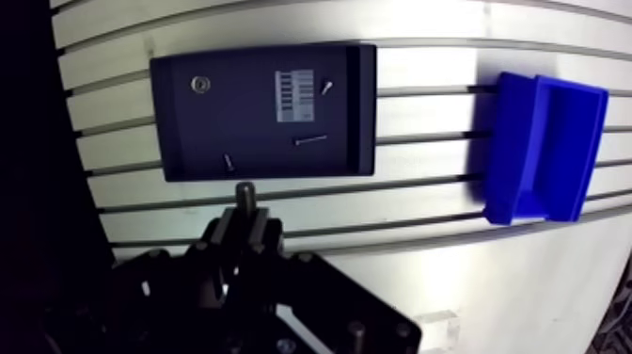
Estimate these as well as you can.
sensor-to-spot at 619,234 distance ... 0.410 metres
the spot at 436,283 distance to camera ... 0.426 metres
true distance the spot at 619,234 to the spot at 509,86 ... 0.348 metres
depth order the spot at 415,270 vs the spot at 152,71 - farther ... the spot at 415,270
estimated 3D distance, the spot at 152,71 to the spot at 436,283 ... 0.403 metres
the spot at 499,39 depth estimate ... 0.318 metres
